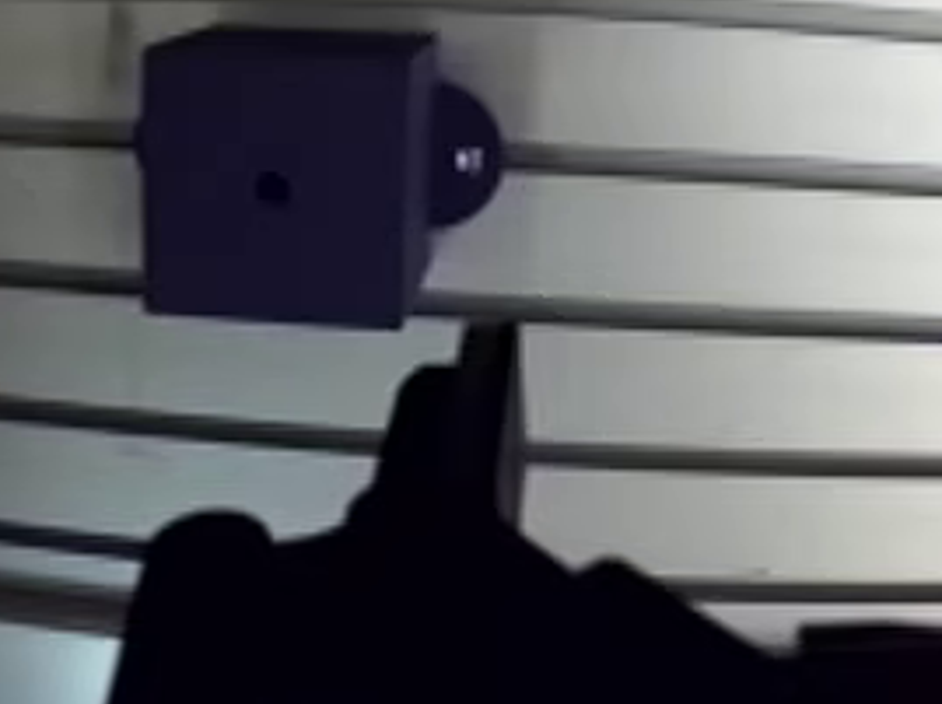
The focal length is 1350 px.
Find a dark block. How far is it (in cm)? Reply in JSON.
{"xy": [285, 110], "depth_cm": 35.1}
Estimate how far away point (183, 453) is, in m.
0.45
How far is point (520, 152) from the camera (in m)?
0.43
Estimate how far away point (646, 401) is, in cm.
44.4
